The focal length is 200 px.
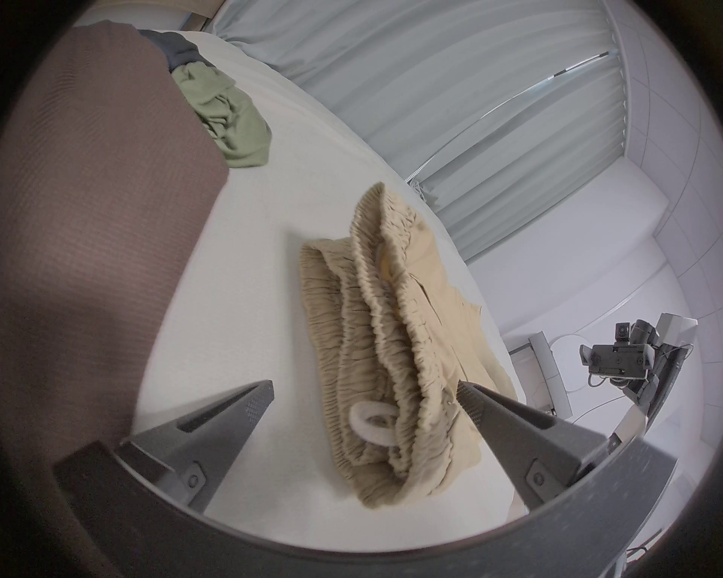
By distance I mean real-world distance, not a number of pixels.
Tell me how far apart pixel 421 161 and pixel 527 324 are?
209.4 cm

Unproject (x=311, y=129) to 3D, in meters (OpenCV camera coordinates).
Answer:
(-0.094, -0.299, 0.297)

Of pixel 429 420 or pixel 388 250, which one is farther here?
pixel 388 250

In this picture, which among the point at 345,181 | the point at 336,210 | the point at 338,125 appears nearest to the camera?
the point at 336,210

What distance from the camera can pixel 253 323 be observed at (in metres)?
0.087

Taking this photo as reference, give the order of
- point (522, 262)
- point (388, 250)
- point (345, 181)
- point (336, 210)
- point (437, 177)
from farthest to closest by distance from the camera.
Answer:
point (522, 262) → point (437, 177) → point (345, 181) → point (336, 210) → point (388, 250)

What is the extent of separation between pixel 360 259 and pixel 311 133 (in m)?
0.339

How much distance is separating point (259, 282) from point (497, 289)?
2331mm

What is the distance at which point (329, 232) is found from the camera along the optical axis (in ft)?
0.564

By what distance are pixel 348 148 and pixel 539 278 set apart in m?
2.214

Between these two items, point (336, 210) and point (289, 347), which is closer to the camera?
point (289, 347)

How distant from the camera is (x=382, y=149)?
40.06 inches

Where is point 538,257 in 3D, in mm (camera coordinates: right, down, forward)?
(1845, -333, 1584)

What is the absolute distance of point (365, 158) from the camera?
525mm

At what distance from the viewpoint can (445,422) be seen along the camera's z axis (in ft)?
0.227

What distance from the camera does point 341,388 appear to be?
0.284 feet

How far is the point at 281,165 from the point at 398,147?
1162 millimetres

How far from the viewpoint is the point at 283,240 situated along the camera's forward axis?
12.8 cm

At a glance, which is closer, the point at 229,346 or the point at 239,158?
the point at 229,346

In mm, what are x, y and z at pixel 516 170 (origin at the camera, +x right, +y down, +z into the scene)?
(1237, -943, 1144)

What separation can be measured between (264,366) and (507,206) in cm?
210.0

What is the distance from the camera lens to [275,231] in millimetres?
126

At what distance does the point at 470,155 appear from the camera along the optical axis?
3.464ft
